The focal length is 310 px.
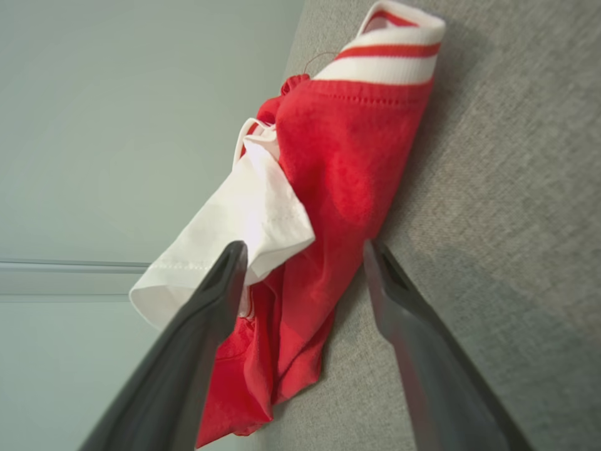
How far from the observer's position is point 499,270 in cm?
8.8

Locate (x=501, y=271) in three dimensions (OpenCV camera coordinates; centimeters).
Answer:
(5.7, 1.3, 8.7)

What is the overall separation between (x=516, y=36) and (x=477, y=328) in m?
0.084

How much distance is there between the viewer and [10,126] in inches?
23.15

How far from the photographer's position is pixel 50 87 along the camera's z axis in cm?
55.7

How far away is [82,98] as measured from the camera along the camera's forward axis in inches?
22.98

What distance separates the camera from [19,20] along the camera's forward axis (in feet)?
1.547

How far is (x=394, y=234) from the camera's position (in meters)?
0.130

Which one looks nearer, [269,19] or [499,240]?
[499,240]

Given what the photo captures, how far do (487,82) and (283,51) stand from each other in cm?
59.0

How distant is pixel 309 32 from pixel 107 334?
955 mm

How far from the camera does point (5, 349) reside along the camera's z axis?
775 millimetres

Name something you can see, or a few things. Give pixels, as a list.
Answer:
- white sleeve [245, 213]

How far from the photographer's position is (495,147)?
3.44 inches

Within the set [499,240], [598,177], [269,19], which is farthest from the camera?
[269,19]

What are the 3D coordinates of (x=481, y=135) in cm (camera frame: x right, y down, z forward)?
(5.4, -2.7, 9.2)

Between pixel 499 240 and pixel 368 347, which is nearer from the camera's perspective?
pixel 499 240

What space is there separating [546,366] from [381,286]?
0.043 m
